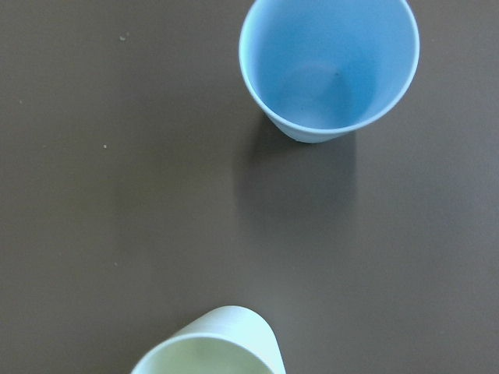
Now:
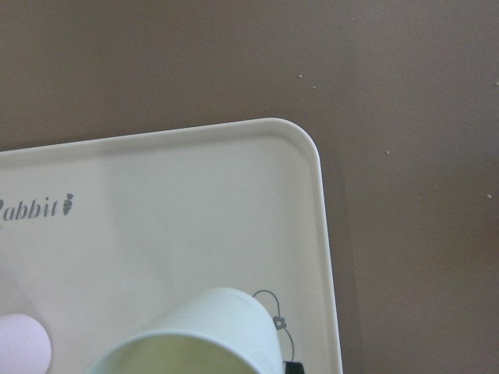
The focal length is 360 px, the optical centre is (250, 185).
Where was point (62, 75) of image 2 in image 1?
out of view
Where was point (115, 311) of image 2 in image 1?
out of view
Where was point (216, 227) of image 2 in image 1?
out of view
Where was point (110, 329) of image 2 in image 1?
out of view
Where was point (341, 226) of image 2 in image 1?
out of view
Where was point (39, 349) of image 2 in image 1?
out of view
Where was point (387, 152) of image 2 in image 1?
[20, 101]
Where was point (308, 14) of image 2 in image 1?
out of view
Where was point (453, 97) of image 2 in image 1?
[82, 49]
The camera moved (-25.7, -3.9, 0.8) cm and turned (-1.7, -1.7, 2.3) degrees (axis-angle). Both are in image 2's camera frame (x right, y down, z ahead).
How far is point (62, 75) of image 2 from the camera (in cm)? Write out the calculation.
Same point in image 1: out of view, so can't triangulate
Estimated depth: about 28.7 cm
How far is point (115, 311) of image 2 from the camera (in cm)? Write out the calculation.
Same point in image 1: out of view, so can't triangulate
Estimated depth: about 27.5 cm
